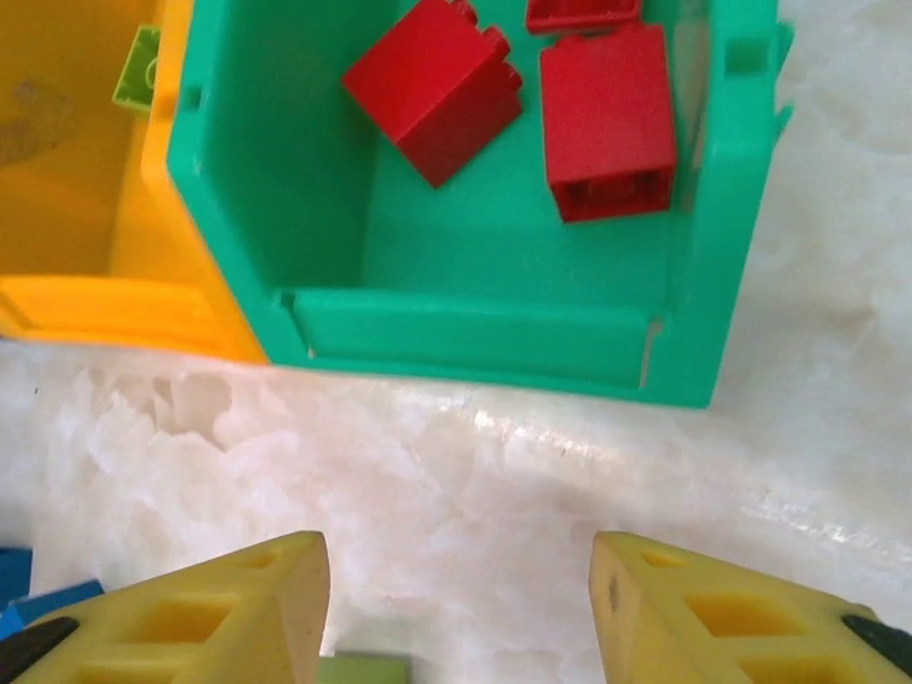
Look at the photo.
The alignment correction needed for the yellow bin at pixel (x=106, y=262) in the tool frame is 15 centimeters to the left and 0 centimeters up.
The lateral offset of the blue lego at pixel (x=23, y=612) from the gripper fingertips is 15 centimeters to the left.
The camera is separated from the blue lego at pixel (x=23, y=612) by 19 centimeters.
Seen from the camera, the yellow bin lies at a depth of 23 centimeters.
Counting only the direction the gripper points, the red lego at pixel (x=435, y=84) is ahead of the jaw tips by 10 centimeters.
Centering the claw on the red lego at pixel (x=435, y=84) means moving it 1 centimeter to the left and 7 centimeters up.
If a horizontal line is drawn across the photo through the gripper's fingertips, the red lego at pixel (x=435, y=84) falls above it.
